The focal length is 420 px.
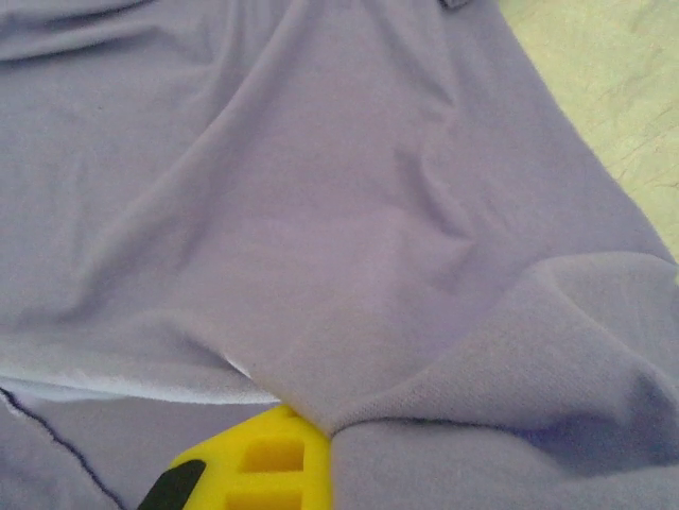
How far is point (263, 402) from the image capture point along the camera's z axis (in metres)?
0.21

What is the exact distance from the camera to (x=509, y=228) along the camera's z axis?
25.2 cm

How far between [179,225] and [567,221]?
234 millimetres

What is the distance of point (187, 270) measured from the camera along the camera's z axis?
0.782ft

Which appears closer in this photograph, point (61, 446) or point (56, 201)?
point (61, 446)

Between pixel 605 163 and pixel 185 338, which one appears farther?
pixel 605 163

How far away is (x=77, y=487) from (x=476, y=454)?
0.22 metres

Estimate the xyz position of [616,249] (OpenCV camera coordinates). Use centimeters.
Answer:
(17.1, -0.4, 24.9)

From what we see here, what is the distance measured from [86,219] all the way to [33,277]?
42mm

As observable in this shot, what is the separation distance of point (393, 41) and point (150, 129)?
0.558 ft

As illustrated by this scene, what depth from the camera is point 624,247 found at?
250mm

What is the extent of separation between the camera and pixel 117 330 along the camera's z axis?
22.4 centimetres

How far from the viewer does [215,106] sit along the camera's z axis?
10.35 inches

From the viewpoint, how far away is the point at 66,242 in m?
0.24

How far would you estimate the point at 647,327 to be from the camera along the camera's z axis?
22.3 centimetres

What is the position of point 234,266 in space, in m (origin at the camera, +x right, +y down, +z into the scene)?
(-0.056, 0.005, 0.238)
